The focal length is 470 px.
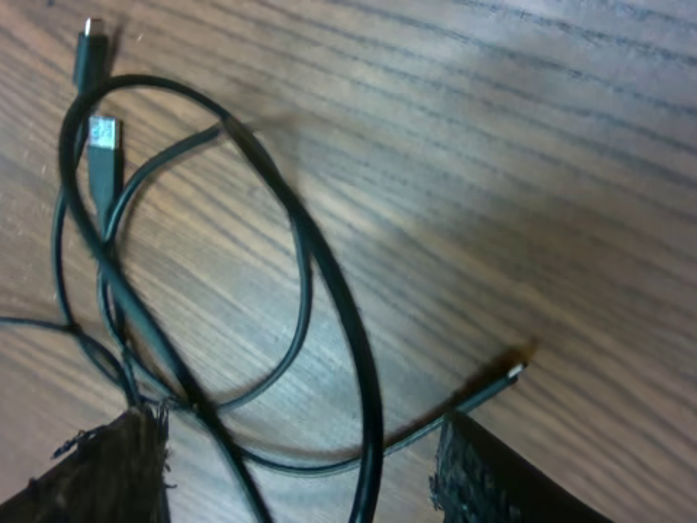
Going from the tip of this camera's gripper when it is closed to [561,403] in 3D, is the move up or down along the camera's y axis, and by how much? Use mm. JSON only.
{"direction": "down", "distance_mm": 19}

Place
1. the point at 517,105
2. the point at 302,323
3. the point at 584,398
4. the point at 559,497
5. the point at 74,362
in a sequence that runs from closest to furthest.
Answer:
1. the point at 559,497
2. the point at 517,105
3. the point at 584,398
4. the point at 302,323
5. the point at 74,362

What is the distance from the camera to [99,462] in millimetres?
66

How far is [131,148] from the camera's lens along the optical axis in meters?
0.206

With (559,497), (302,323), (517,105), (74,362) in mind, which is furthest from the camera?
(74,362)

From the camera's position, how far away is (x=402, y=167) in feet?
0.578

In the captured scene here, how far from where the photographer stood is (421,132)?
0.171 metres

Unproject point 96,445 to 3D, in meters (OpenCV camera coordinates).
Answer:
(-0.039, 0.029, 0.070)

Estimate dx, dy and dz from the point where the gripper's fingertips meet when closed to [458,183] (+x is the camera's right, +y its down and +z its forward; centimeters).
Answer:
(4.7, -6.2, 7.8)

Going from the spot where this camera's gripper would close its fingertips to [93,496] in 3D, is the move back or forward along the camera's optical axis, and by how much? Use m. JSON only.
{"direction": "back", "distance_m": 0.034}

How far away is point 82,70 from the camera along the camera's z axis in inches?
7.58

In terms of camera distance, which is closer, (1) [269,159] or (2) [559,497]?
(2) [559,497]

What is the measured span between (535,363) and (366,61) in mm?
128

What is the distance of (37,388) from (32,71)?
0.187 metres

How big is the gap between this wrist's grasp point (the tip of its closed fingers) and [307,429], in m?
0.137

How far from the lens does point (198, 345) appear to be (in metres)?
0.228

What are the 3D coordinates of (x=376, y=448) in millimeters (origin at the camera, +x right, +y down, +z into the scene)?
(12, 83, 213)

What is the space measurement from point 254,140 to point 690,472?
0.204 meters

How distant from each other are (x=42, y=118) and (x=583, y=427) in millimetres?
273

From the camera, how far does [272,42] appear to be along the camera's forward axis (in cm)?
17.5

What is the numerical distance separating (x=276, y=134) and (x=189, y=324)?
0.104 metres

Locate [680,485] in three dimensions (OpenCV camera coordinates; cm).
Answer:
(12.0, 8.2, 18.2)

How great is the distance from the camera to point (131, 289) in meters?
0.229

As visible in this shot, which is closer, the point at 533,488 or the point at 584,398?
the point at 533,488

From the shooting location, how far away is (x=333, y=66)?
0.564 ft

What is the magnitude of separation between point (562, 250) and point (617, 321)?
0.031 meters
